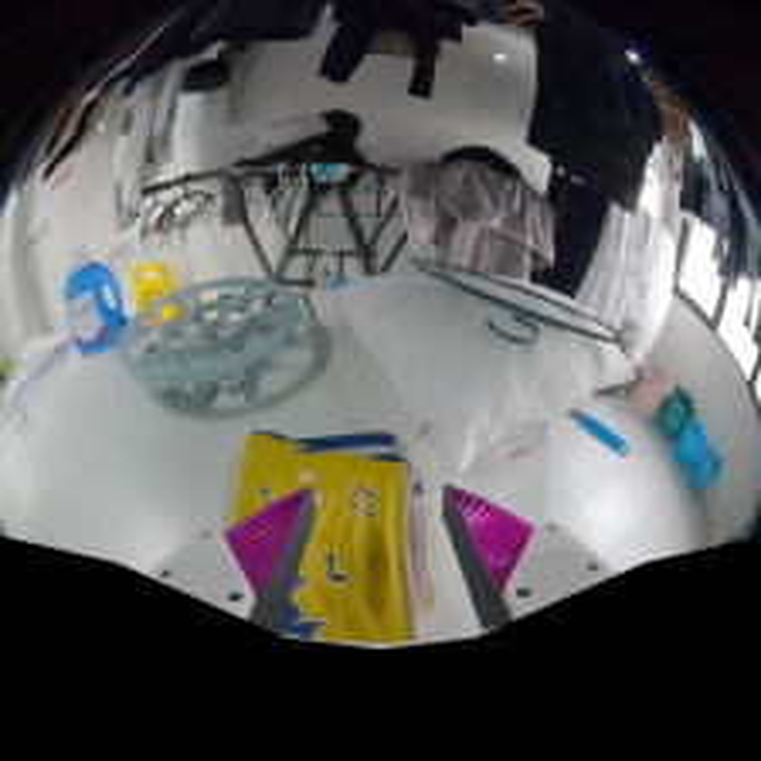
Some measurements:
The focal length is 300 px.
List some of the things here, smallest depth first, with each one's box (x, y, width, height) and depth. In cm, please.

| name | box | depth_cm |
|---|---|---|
| yellow bag | [234, 435, 177, 207] | 20.7 |
| white pillow | [340, 268, 295, 208] | 28.4 |
| blue handled brush | [567, 411, 62, 44] | 40.1 |
| yellow bag | [132, 262, 48, 61] | 113.9 |

